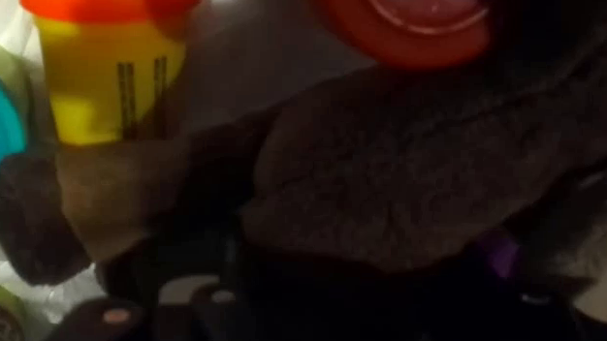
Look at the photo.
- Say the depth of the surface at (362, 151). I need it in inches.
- 5 inches
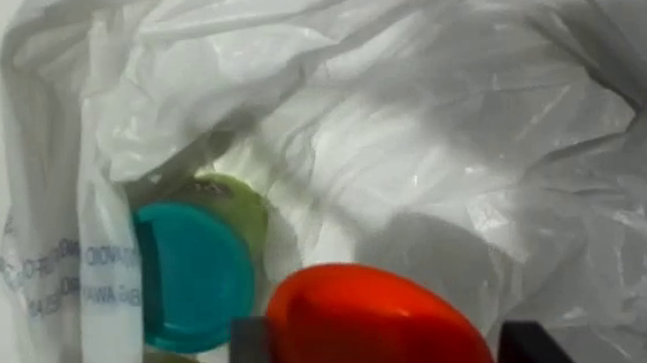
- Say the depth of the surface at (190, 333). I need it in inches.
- 10 inches
